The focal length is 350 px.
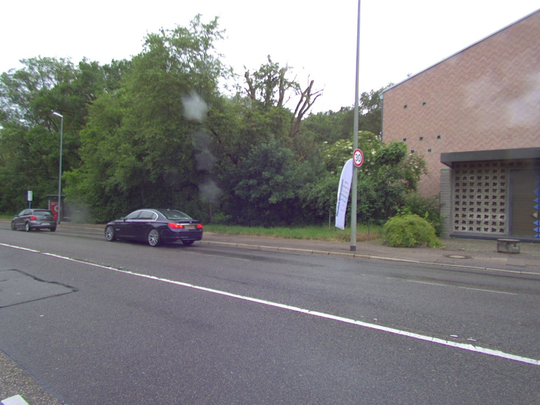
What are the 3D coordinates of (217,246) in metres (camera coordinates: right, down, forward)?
(-2.21, 1.80, 14.51)

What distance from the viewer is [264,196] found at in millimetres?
20280

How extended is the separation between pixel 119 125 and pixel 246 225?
15.6 metres

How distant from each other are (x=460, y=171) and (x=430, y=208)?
8.14 feet

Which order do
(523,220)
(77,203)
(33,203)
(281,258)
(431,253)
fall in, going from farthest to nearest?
(33,203), (77,203), (523,220), (431,253), (281,258)

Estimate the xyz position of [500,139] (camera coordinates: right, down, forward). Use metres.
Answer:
(12.63, -3.39, 20.33)

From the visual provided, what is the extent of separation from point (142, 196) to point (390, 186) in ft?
63.8

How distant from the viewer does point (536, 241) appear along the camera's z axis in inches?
612

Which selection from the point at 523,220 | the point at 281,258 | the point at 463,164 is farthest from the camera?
the point at 463,164

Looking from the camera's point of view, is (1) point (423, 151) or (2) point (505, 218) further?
(1) point (423, 151)

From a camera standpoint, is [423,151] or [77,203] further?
[77,203]

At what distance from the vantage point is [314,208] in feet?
69.1

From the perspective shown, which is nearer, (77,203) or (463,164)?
(463,164)

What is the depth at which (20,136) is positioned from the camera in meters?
40.0

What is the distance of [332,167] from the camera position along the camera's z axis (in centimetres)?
2169

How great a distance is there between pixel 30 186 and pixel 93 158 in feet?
68.2

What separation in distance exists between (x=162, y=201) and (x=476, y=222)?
20.3 m

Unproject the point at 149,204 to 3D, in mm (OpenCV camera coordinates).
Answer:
(-9768, 163, 27571)

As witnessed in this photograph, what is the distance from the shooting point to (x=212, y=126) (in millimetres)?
19829

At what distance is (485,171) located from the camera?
692 inches

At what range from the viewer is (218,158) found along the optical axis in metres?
21.5

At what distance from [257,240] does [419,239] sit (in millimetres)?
6755

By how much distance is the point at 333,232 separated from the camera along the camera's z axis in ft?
52.6
